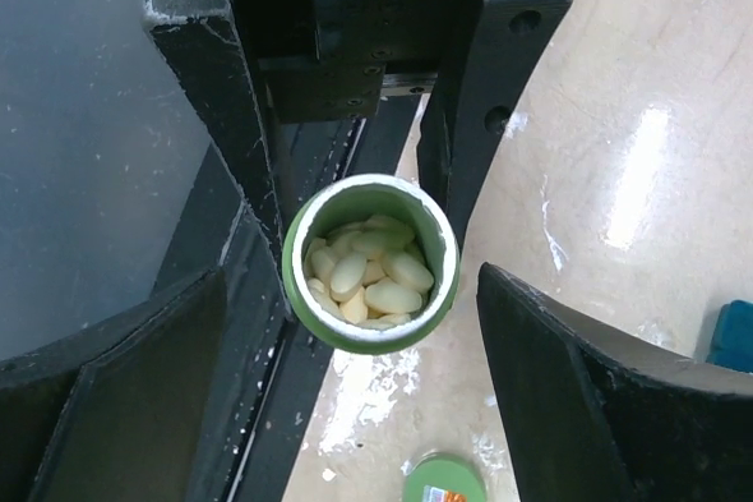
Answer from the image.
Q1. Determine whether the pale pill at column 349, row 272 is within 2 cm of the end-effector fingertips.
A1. yes

